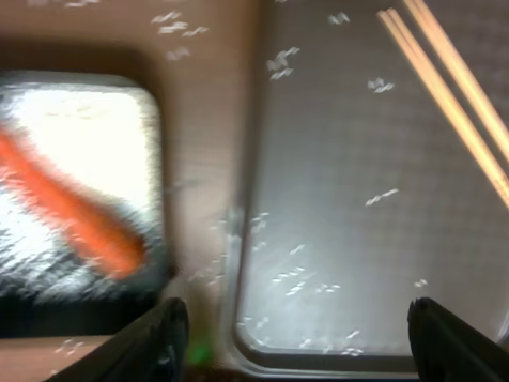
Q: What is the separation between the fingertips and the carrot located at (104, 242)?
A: approx. 8.2in
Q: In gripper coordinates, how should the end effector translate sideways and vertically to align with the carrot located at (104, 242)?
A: left by 5.6in and down by 2.7in
